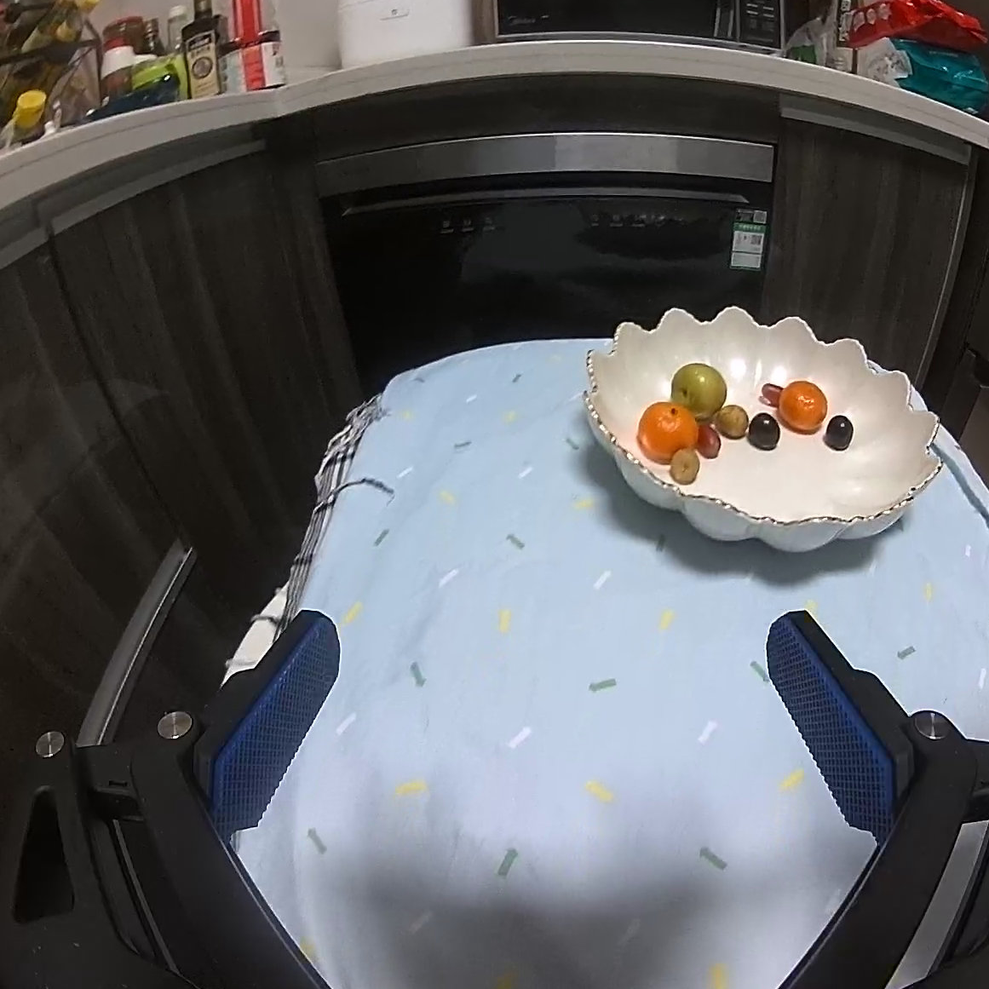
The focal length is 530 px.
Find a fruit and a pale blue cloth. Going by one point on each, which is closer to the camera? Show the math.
Fruit: pixel (669, 427), depth ~ 38.2 cm
Pale blue cloth: pixel (660, 834), depth ~ 19.8 cm
Depths: 19.8 < 38.2
Closer to the camera: pale blue cloth
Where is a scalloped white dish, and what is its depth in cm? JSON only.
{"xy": [802, 496], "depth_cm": 36.1}
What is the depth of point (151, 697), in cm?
34.0
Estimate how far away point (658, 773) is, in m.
0.22
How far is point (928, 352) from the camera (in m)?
0.68
